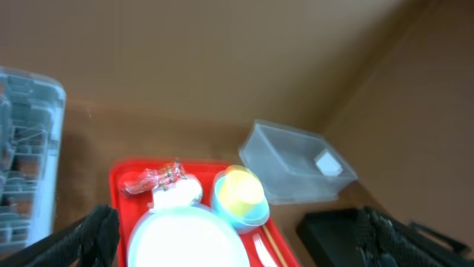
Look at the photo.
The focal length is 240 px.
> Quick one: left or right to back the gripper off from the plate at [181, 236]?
Right.
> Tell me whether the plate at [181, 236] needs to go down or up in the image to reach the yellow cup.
Up.
